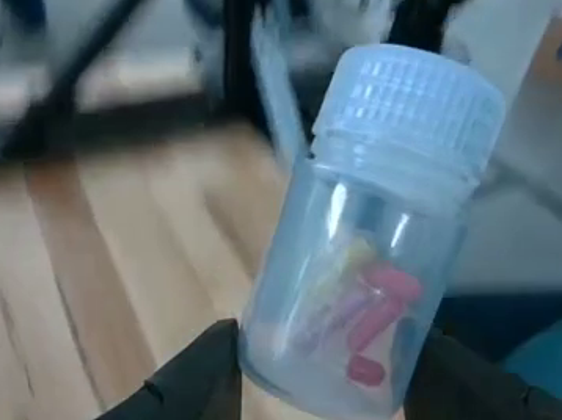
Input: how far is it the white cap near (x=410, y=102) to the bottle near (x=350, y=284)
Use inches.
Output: It's about 1.3 inches.
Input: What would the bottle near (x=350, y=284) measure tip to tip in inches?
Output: close to 2.6 inches
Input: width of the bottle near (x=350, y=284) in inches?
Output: Around 1.3 inches, I'd say.
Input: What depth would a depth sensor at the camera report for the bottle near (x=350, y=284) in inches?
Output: Maybe 3.5 inches.
